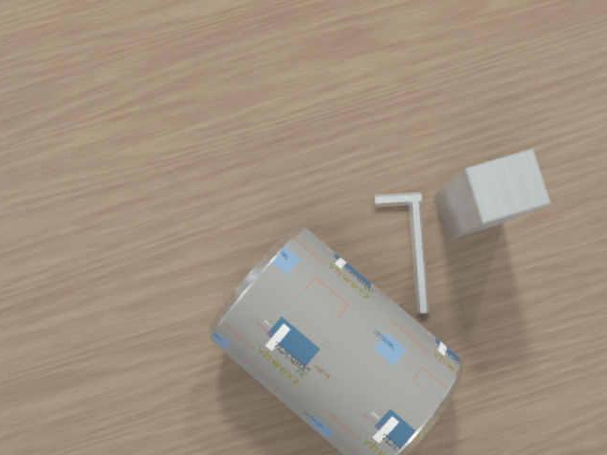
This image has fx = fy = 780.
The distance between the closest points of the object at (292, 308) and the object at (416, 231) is 1.7 cm.
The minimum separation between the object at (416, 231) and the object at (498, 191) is 0.8 cm.
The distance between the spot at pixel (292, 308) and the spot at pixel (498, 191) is 10.7 cm.
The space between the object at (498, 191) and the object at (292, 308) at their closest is 4.9 cm.
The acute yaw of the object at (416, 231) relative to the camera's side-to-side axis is 87 deg.
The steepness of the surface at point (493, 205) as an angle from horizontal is 0 deg.
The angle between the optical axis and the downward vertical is 5 deg.
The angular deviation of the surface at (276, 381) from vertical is 37 deg.
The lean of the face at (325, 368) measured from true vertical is 77 deg.
